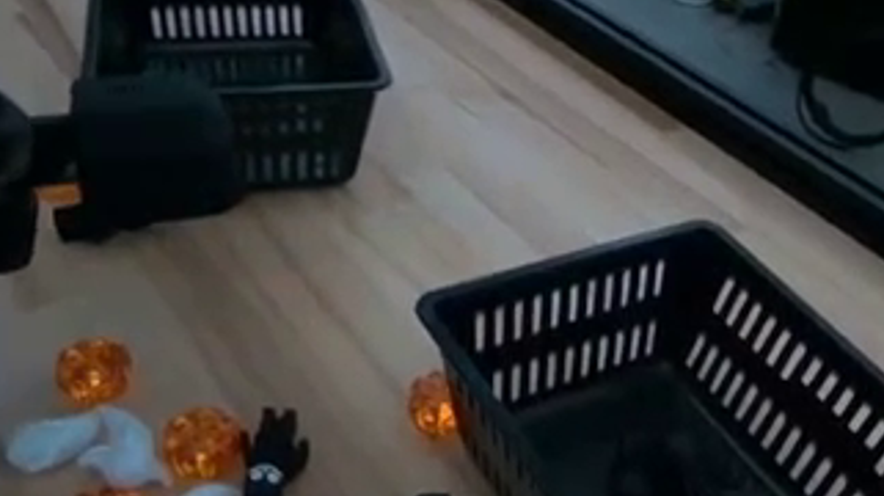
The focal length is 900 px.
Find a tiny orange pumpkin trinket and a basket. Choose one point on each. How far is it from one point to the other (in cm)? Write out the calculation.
Tiny orange pumpkin trinket: pixel (92, 370), depth ≈ 29.2 cm
Basket: pixel (643, 337), depth ≈ 31.6 cm
Difference in the image plane ≈ 18.4 cm
Depth difference = 31.6 − 29.2 = 2.4 cm
Straight-line distance = √(difference in the image plane² + depth difference²) = √(18.4² + 2.4²) = 18.6 cm
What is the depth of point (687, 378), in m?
0.318
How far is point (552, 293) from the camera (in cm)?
28.4
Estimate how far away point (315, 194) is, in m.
0.382
